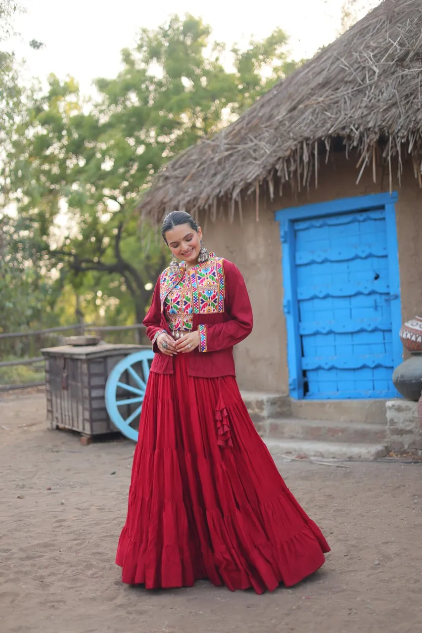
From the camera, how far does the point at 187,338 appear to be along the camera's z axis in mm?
2873

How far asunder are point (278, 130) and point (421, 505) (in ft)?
12.0

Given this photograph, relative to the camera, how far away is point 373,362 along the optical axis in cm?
592

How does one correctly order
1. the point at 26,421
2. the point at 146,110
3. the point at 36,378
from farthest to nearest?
the point at 146,110 > the point at 36,378 > the point at 26,421

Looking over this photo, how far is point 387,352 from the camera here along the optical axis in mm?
5863

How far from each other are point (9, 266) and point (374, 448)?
10.9 metres

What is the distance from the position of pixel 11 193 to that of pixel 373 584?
44.9 ft

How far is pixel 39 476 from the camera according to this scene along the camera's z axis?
5.43 m

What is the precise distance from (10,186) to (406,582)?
44.2 ft

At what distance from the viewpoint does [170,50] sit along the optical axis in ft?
57.4

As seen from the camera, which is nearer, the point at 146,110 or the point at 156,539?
the point at 156,539

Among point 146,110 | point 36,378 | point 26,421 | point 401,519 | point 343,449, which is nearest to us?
point 401,519

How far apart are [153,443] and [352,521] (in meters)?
1.58

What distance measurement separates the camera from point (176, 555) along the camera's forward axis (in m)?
2.79

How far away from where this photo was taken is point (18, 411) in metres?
9.34

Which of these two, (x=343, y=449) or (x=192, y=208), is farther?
(x=192, y=208)

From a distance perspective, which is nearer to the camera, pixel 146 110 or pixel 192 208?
pixel 192 208

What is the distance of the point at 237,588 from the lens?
2812mm

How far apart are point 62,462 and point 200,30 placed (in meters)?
15.2

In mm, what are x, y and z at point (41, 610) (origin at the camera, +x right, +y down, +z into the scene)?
(-727, 1258, 2723)

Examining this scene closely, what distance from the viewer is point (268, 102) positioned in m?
6.95

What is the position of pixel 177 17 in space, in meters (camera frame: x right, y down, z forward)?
(-0.94, -8.39, 17.81)

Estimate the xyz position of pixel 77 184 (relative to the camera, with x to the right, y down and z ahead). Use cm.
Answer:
(-345, -343, 1647)
